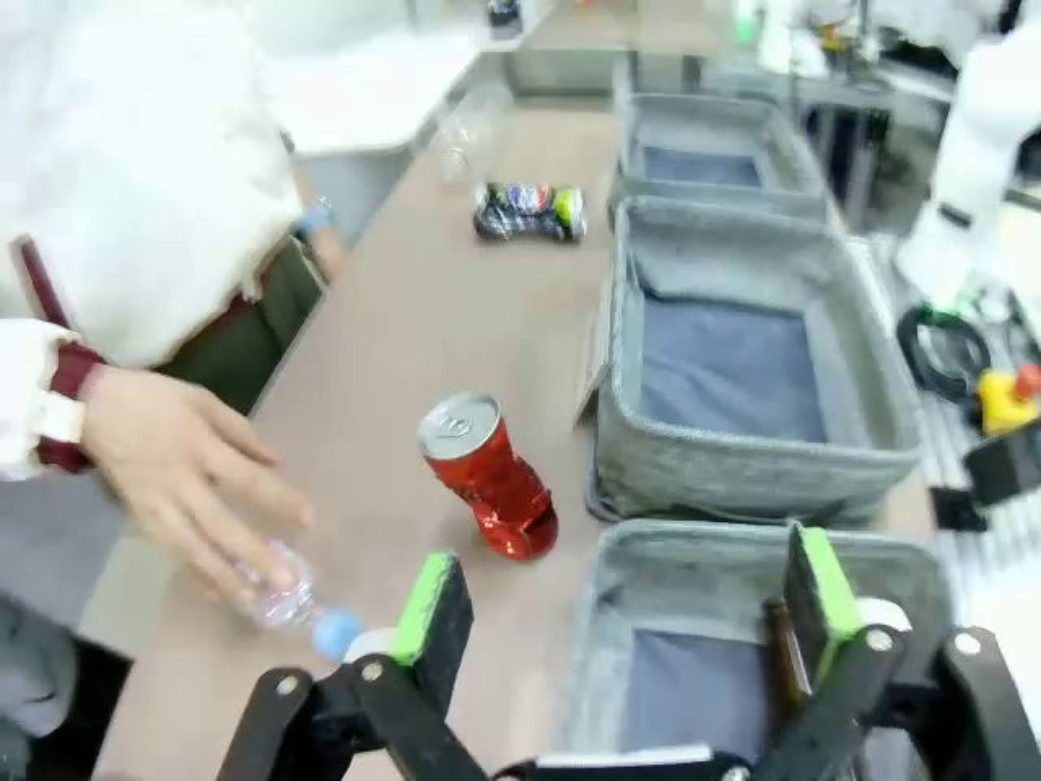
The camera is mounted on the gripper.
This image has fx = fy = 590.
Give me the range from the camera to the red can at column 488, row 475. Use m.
~0.333 m
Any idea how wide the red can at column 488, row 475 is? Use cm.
~4.4 cm
